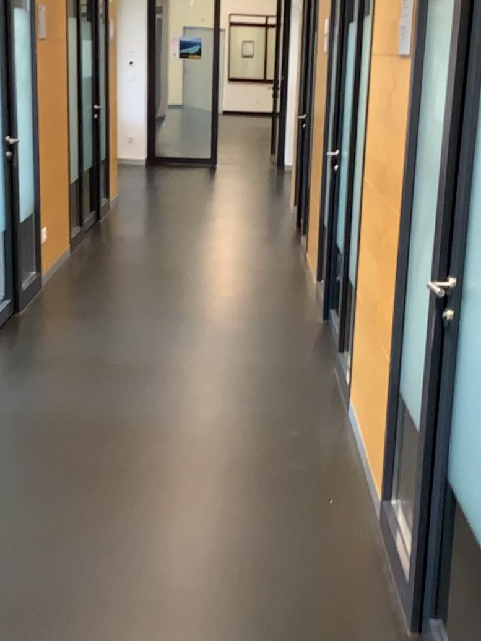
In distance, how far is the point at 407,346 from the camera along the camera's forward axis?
3.16 metres

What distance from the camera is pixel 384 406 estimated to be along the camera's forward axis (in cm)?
364

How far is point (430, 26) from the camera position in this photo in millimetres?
2454

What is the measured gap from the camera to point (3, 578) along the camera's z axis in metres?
2.97

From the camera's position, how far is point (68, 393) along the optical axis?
4.54m

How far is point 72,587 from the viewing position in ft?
9.63

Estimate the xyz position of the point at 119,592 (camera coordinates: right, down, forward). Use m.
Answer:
(-0.35, 0.79, 2.92)

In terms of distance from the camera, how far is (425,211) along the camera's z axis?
255cm

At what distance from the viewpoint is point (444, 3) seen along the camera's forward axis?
93.5 inches

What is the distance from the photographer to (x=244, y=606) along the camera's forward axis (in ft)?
9.39

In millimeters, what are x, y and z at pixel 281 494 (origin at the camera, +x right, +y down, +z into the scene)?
(151, 630, 3584)

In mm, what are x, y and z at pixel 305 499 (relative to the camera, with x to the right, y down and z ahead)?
(233, 641, 3547)
